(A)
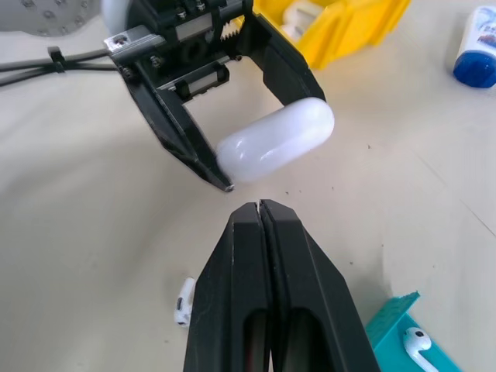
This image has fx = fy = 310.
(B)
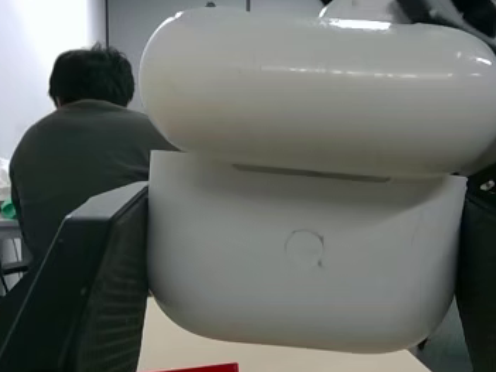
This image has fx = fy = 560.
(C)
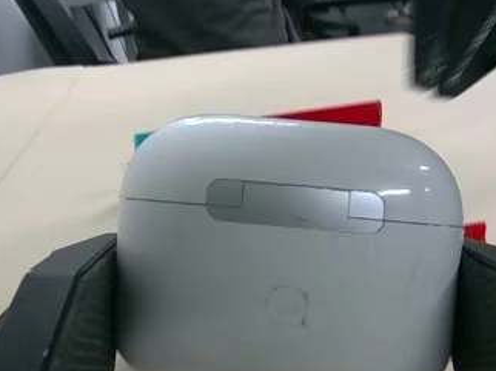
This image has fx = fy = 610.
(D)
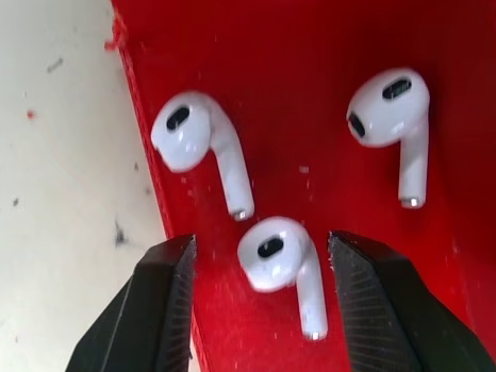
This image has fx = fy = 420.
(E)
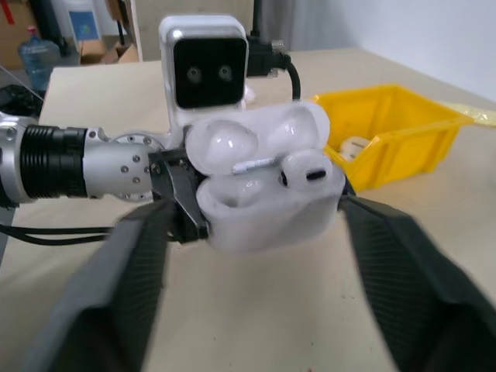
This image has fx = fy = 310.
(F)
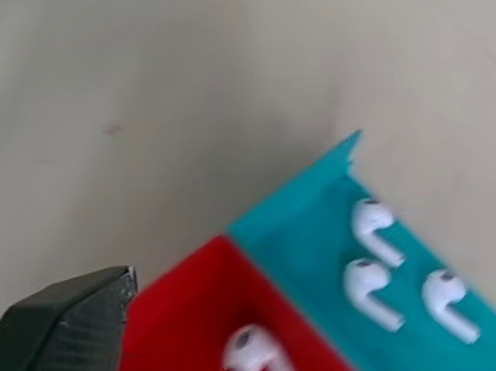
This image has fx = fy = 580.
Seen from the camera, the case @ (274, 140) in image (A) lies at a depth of 4.8 inches.
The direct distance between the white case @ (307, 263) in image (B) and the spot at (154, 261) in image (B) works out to 1.0 inches.
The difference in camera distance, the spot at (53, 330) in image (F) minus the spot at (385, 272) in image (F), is -6.1 inches.
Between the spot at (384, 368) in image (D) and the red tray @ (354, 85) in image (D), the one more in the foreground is the spot at (384, 368) in image (D).
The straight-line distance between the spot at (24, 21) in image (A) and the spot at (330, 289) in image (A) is 8.0 inches.
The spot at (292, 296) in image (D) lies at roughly 4.5 inches from the camera.
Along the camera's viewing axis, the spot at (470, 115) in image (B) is 2.9 inches out.
